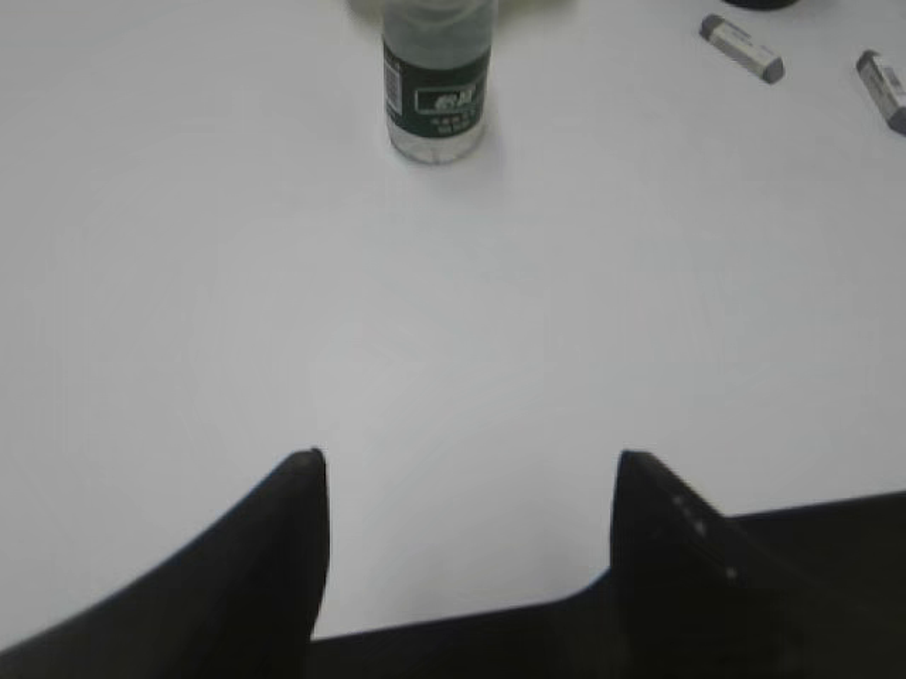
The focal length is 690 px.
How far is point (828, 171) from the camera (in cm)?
42.5
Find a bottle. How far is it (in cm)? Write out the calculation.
Position in the image: (435, 38)
Opposite edges: (385, 82), (486, 82)
Span in the image = 486 - 385 = 101 px
Actual span ≈ 5.4 cm
Distance = focal length * actual span / span in the image = 690 * 5.4 / 101 = 36.9 cm
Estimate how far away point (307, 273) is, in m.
0.379
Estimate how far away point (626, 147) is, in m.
0.430
